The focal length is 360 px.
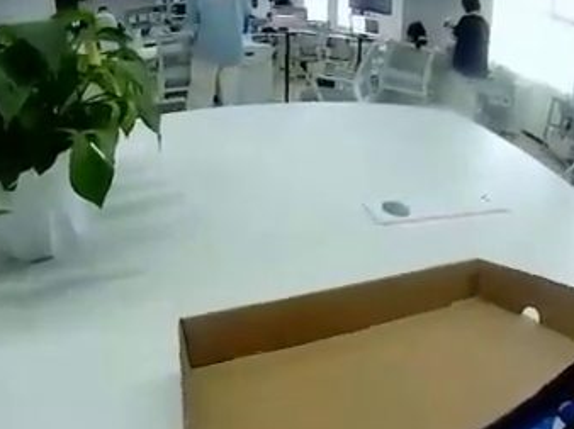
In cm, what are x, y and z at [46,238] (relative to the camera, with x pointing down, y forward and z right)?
(1.9, 35.8, -28.5)

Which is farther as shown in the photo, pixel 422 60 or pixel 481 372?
pixel 422 60

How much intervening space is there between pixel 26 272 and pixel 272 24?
10.113 ft

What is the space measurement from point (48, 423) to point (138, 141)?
2.028ft

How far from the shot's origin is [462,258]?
16.62 inches

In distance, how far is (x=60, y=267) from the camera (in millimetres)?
361

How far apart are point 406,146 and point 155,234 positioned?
56.3 centimetres

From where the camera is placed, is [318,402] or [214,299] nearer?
[318,402]

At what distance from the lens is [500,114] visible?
386.5 centimetres

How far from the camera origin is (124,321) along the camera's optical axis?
30.2cm

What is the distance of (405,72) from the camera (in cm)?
293.9

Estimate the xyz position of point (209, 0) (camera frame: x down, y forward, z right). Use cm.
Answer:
(-151.8, 213.8, -45.1)

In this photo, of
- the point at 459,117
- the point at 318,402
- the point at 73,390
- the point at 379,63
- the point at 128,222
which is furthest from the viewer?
the point at 379,63

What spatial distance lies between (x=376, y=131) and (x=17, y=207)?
2.414 feet

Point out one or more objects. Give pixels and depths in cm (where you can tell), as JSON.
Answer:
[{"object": "flat socket panel", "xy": [428, 207], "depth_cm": 52.4}, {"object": "potted green plant", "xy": [12, 117]}]

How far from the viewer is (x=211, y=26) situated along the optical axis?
7.444ft

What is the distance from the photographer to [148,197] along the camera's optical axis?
502mm

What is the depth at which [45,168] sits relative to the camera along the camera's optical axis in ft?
1.014
